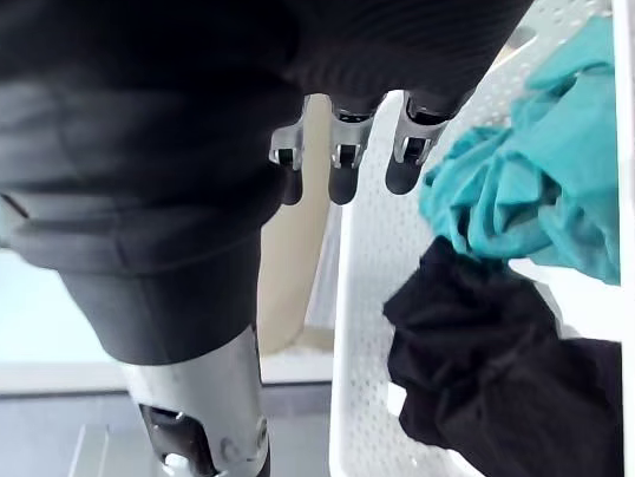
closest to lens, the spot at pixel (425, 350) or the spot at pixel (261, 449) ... The spot at pixel (261, 449)
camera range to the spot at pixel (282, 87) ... 2 in
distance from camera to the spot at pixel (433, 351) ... 12 in
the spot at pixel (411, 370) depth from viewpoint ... 13 in
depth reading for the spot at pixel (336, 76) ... 3 in
